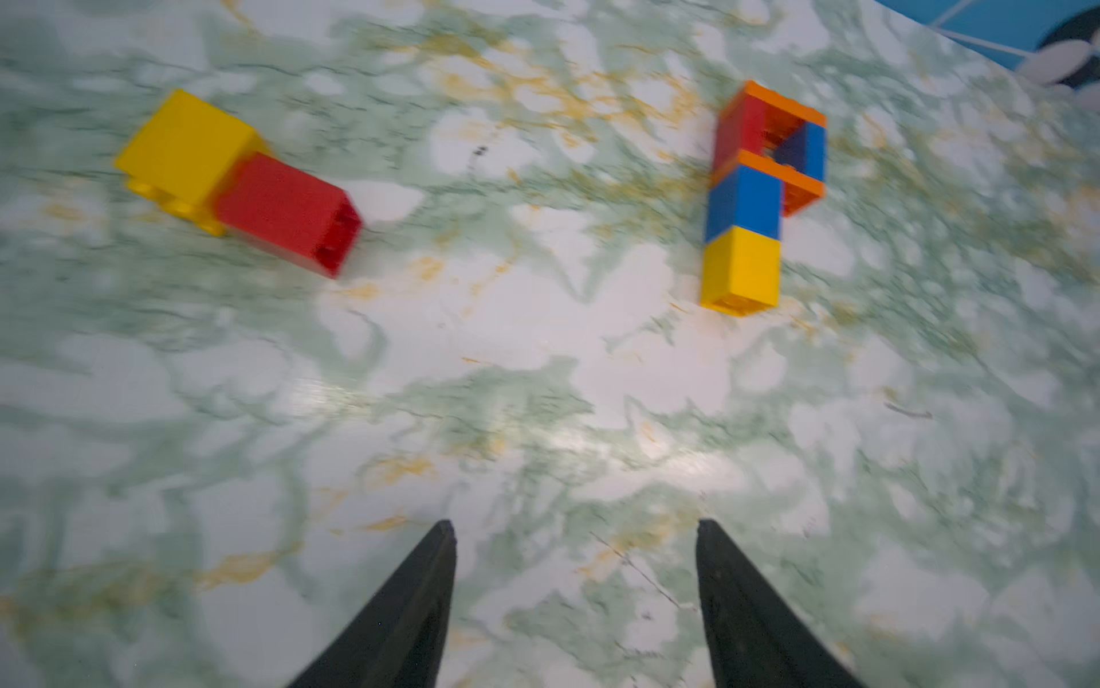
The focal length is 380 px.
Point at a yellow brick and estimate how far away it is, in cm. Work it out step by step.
Location: (189, 147)
Edges: (162, 209), (219, 110)
Apparent size = √((219 - 162)² + (209 - 110)²) = 114 px
Actual size ≈ 4.5 cm
Depth = focal length × actual size / apparent size = 380 × 4.5 / 114 = 15.0 cm
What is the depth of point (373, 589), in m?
0.172
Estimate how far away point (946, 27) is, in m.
0.385
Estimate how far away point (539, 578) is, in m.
0.191
